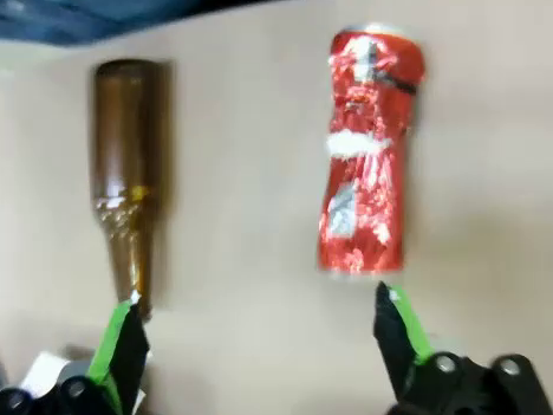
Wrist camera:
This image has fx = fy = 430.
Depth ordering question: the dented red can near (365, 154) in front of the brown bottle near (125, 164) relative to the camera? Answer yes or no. yes
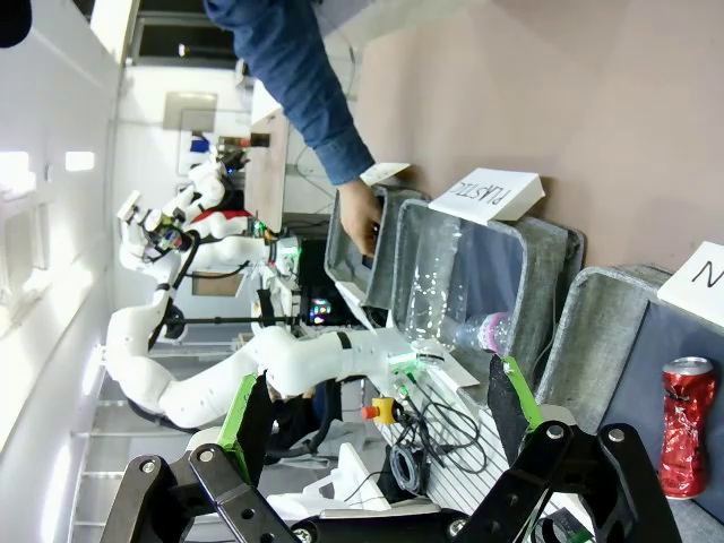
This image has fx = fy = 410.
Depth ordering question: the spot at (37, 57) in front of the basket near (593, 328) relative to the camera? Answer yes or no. no
